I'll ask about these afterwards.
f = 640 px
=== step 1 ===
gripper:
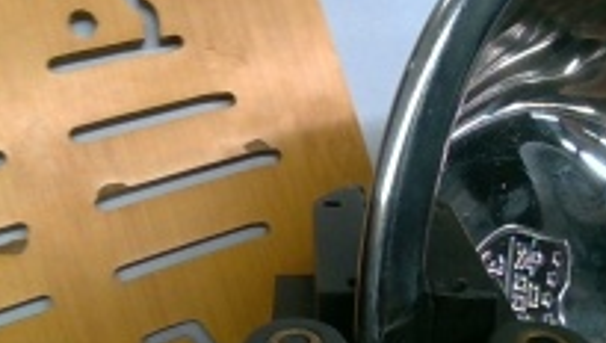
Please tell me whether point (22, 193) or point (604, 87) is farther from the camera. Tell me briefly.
Of point (22, 193) and point (604, 87), the camera is farther from point (604, 87).

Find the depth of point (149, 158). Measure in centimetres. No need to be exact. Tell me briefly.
The distance from the camera to point (149, 158) is 14 cm.

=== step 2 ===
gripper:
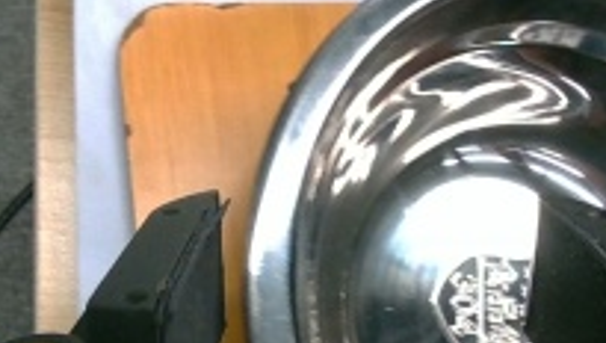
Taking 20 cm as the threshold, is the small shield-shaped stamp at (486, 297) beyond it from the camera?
No

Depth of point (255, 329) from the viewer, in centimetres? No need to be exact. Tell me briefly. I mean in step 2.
The estimated depth of point (255, 329) from the camera is 9 cm.

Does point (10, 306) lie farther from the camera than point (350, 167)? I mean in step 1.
No

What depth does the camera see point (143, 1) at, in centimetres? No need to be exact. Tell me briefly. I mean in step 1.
The z-distance from the camera to point (143, 1) is 14 cm.

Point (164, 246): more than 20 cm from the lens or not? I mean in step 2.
No

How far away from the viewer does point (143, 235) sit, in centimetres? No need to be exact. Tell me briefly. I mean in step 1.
The distance from the camera to point (143, 235) is 13 cm.

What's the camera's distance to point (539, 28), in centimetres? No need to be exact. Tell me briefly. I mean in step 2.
Point (539, 28) lies at roughly 14 cm from the camera.

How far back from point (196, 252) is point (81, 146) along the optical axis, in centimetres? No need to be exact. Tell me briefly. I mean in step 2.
With point (196, 252) set to zero depth, point (81, 146) sits at 6 cm.

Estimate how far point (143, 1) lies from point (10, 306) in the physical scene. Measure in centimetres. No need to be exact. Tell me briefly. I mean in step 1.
In the real scene, point (10, 306) and point (143, 1) are separated by 7 cm, point to point.

